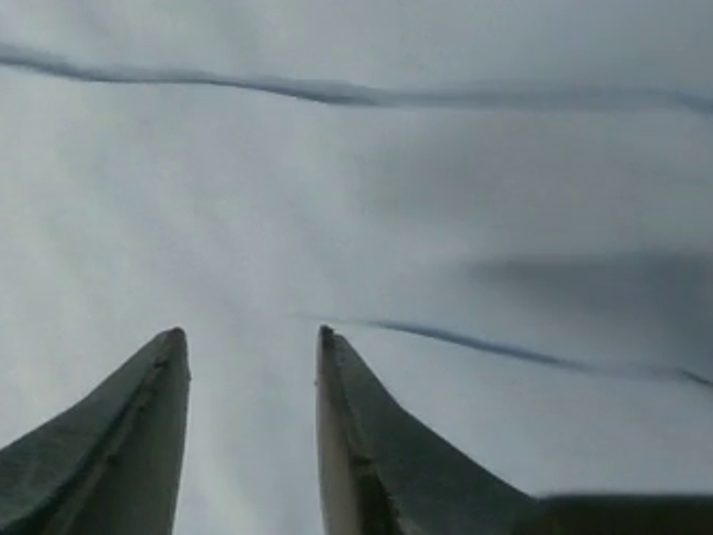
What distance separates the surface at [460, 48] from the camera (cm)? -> 16.5 cm.
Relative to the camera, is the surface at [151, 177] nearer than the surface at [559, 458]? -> Nope.
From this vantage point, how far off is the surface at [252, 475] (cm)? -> 23.9 cm.
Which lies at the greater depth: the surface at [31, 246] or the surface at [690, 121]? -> The surface at [31, 246].
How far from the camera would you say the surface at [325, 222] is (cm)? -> 19.7 cm.
